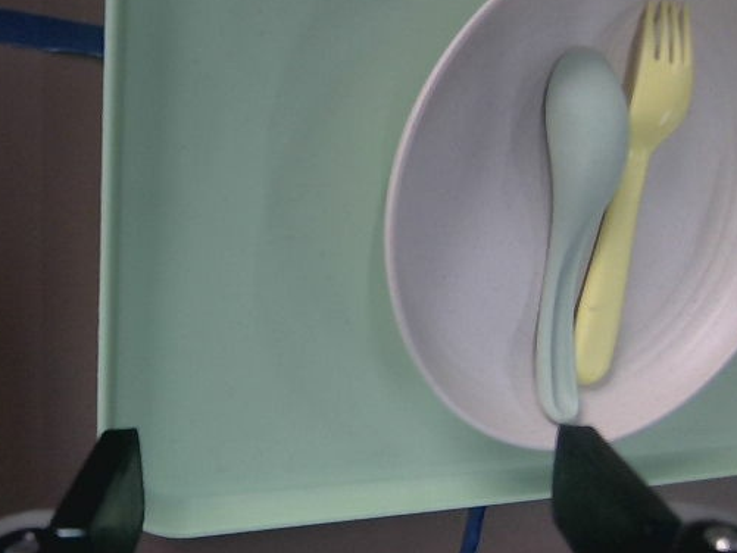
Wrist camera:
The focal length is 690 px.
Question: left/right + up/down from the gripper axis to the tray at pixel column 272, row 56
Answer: left: 0.8 inches, up: 3.8 inches

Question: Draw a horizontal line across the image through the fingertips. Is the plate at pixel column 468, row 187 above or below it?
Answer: above

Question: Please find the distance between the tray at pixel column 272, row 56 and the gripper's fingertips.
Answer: 5.3 inches

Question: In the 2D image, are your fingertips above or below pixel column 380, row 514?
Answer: above

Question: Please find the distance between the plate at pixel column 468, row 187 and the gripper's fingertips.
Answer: 5.4 inches

